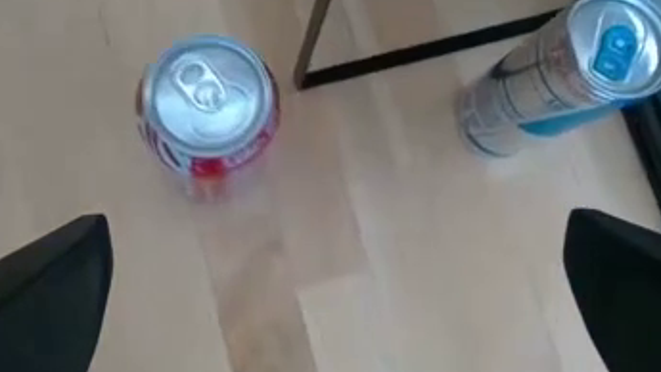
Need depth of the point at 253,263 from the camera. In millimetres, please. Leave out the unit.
373
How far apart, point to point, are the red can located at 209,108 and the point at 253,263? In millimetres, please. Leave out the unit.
138
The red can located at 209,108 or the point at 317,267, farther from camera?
point at 317,267
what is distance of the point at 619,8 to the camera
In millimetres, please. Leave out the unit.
288
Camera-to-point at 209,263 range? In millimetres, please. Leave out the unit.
369
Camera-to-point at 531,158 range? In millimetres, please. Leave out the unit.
413
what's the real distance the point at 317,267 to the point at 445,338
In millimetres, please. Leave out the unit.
87
